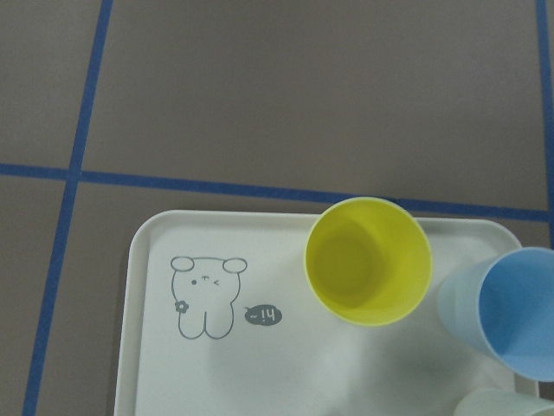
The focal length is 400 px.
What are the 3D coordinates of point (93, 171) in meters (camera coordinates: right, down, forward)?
(-0.151, -0.032, 0.332)

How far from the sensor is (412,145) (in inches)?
13.45

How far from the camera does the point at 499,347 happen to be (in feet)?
0.923

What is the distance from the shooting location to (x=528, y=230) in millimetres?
330

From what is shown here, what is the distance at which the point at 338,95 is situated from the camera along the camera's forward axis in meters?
0.349

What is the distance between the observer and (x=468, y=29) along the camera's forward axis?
0.365m

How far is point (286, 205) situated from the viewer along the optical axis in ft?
1.078

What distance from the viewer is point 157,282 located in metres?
0.312

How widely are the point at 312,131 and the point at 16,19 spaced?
284 millimetres

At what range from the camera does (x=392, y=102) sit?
0.349 metres

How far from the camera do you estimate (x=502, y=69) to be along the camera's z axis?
0.357 m

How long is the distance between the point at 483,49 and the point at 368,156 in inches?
5.86

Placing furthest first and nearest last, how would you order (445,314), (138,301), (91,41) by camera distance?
(91,41), (138,301), (445,314)

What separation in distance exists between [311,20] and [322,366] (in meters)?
0.295

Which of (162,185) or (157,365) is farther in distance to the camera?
(162,185)

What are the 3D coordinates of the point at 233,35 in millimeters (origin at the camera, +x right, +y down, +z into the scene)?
(-39, -156, 359)

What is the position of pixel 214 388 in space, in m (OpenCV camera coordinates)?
(-0.047, 0.132, 0.297)

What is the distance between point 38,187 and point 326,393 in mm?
279

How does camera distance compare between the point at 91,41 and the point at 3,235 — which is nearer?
the point at 3,235

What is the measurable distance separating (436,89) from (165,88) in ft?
0.773

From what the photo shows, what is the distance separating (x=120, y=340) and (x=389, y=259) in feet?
0.677

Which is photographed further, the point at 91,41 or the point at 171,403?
the point at 91,41

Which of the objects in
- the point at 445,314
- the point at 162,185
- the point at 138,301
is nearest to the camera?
the point at 445,314
